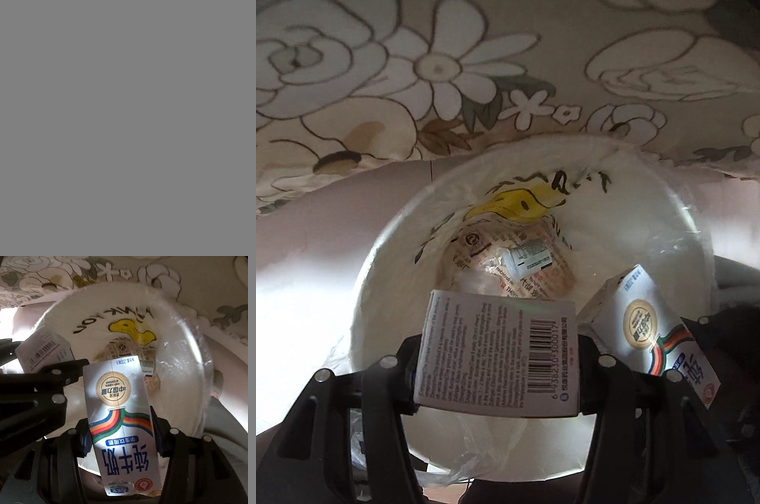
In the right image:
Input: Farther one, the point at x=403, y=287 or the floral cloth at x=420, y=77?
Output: the point at x=403, y=287
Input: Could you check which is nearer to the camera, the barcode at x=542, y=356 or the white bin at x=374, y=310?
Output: the barcode
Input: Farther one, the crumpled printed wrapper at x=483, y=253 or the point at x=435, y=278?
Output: the crumpled printed wrapper at x=483, y=253
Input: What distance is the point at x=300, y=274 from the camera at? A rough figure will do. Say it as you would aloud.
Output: three hundred five millimetres
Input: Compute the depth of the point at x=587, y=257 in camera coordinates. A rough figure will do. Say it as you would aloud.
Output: two hundred seventy-one millimetres
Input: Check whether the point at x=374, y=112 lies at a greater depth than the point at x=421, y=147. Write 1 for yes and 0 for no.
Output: 0
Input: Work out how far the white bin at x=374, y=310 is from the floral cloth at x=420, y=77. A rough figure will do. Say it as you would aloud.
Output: one hundred seventeen millimetres
